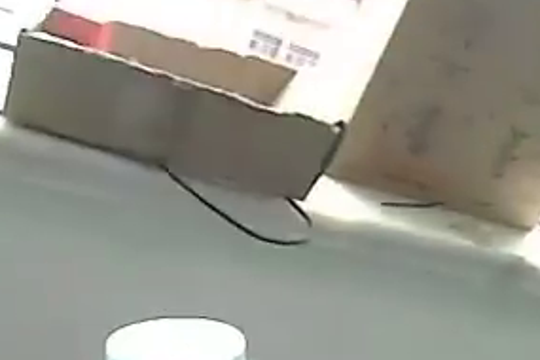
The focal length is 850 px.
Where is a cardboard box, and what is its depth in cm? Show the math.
Position in the image: (99, 99)
Edges: (14, 74), (324, 168)
Apparent size = √((324 - 14)² + (168 - 74)²) = 324 px
Physical size ≈ 17.9 cm
Depth = focal length × physical size / apparent size = 850 × 17.9 / 324 = 47.0 cm
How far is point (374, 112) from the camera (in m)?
0.557
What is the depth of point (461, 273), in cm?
59.9
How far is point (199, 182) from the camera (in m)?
0.528
